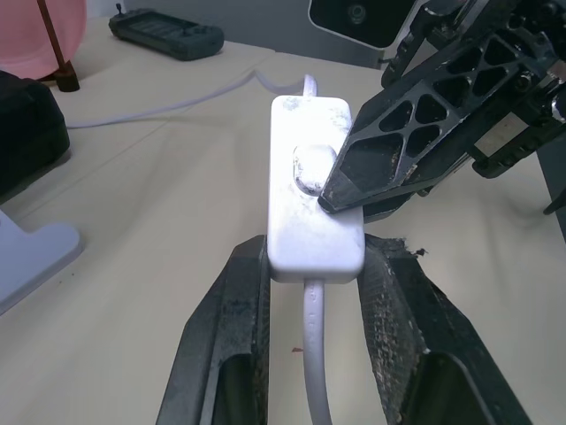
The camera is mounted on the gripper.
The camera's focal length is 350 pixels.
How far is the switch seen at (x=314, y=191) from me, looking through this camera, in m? 0.096 metres
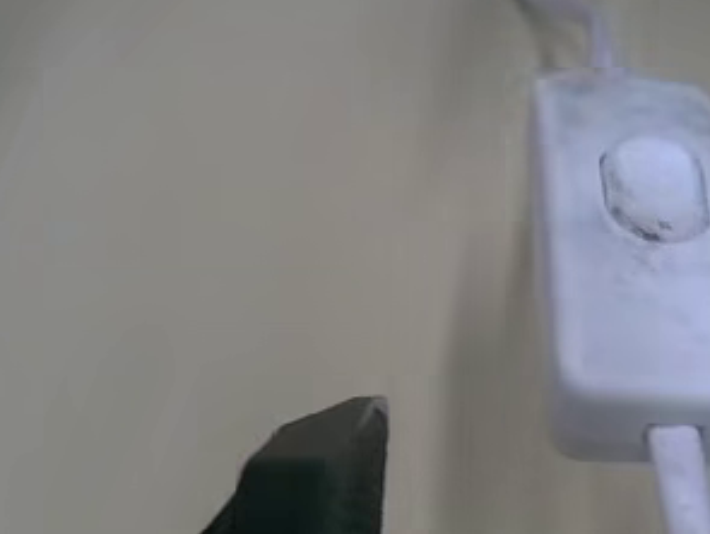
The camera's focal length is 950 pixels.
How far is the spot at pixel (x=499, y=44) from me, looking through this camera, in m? 0.227 metres
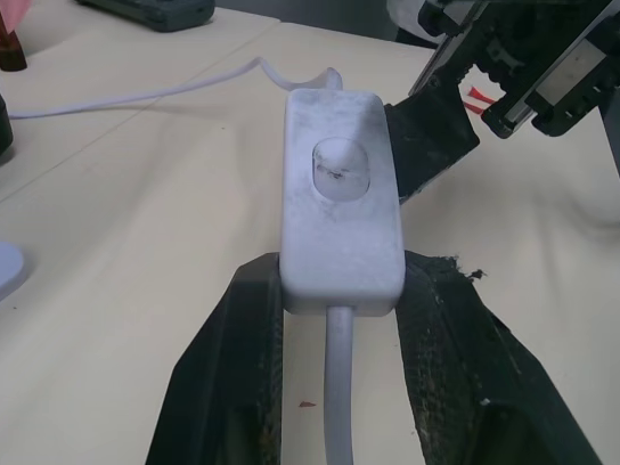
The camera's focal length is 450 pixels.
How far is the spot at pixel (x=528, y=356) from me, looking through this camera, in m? 0.064 metres
